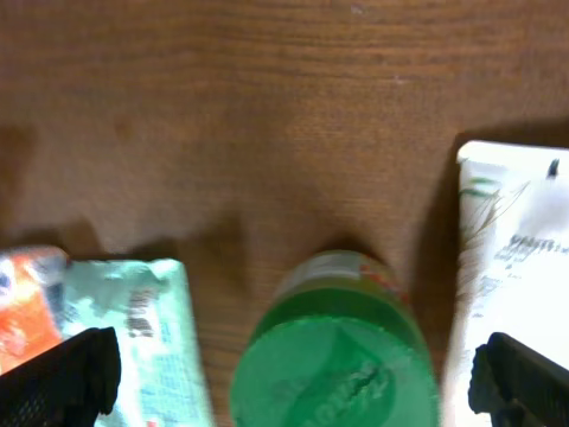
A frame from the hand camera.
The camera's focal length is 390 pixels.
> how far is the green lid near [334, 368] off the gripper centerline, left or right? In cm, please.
right 1.3 cm
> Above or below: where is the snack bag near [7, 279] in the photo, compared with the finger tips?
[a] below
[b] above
[b] above
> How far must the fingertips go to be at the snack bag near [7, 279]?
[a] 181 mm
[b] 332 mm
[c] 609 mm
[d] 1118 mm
[a] 181 mm
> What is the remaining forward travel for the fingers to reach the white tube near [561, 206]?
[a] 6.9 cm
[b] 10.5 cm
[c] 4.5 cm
[a] 6.9 cm
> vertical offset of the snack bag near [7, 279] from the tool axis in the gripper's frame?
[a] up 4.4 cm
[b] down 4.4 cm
[b] down 4.4 cm
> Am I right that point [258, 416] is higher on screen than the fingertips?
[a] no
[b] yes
[a] no
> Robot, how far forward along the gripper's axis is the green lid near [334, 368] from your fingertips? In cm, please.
1.4 cm
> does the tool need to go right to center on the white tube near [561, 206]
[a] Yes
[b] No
[a] Yes
